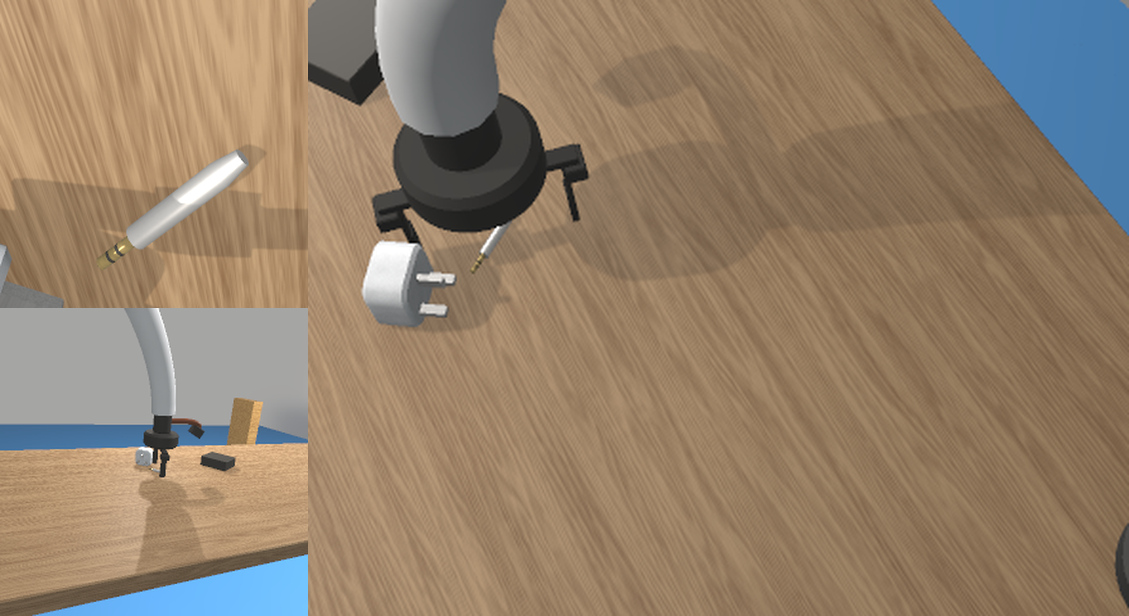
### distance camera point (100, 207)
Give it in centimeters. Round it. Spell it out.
thirteen centimetres

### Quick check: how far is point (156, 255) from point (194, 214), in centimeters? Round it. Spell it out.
two centimetres

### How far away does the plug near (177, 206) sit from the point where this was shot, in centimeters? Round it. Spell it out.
twelve centimetres

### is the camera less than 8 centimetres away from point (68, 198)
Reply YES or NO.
NO

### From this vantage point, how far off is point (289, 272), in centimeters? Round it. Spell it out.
fourteen centimetres

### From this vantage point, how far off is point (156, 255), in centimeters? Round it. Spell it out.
fourteen centimetres

